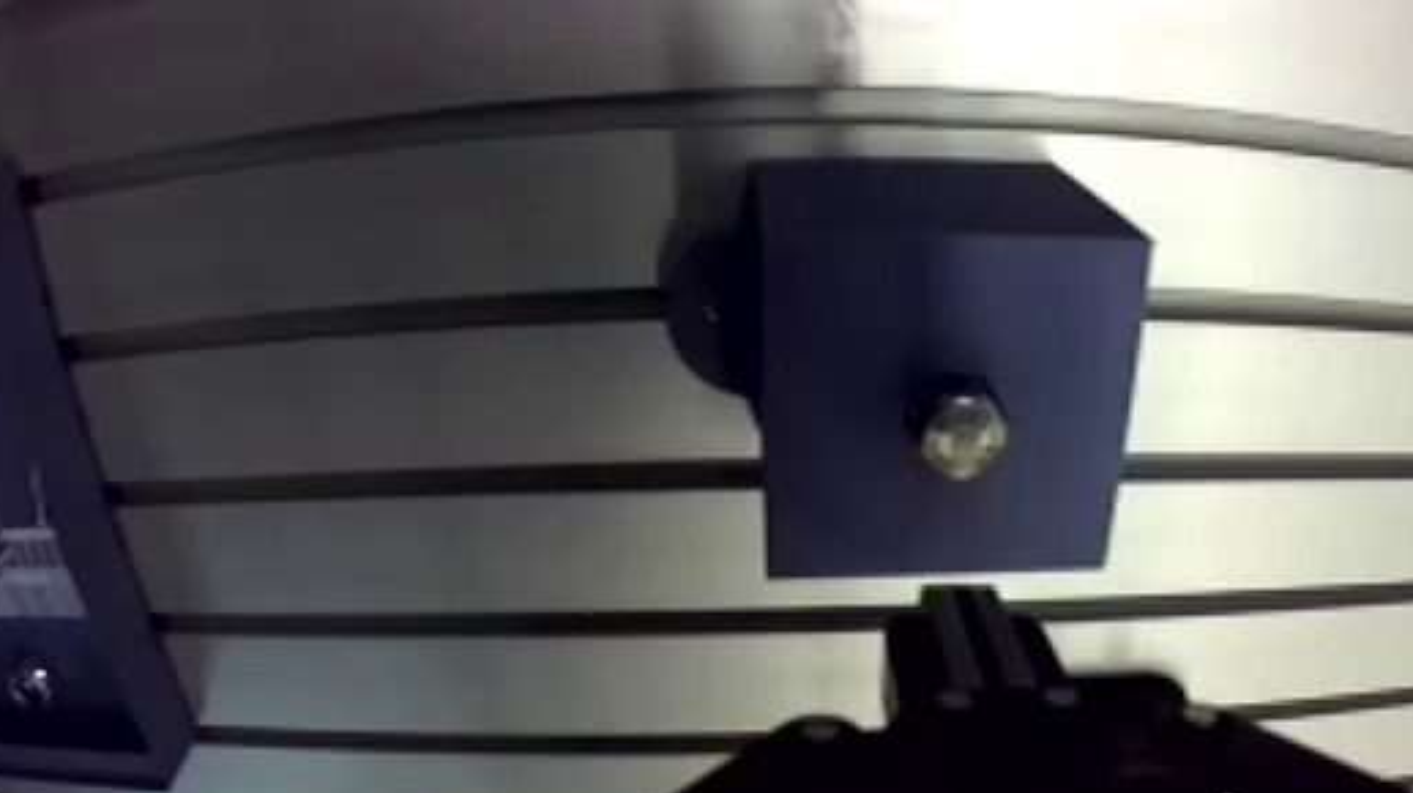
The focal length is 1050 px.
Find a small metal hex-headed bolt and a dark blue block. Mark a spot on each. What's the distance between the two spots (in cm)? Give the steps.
Small metal hex-headed bolt: pixel (968, 430), depth ≈ 19.5 cm
Dark blue block: pixel (955, 272), depth ≈ 18.6 cm
Difference in the image plane ≈ 2.9 cm
Depth difference = 19.5 − 18.6 = 0.9 cm
Straight-line distance = √(difference in the image plane² + depth difference²) = √(2.9² + 0.9²) = 3.0 cm
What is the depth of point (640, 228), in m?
0.25
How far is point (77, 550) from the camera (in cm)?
27.0
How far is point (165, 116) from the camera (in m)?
0.23
